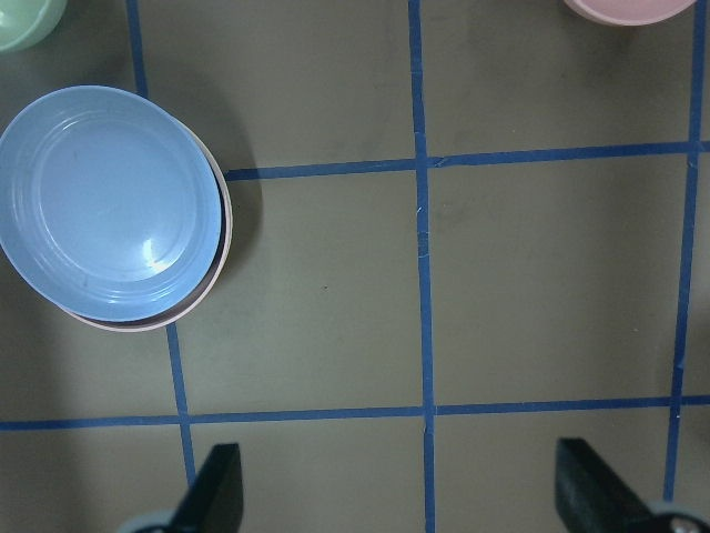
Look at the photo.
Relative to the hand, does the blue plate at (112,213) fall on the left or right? left
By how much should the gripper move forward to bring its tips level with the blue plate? 12.4 in
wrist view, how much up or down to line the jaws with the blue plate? up: 2.9 in
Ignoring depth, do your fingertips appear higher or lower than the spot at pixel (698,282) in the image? lower
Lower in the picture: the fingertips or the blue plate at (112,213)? the fingertips
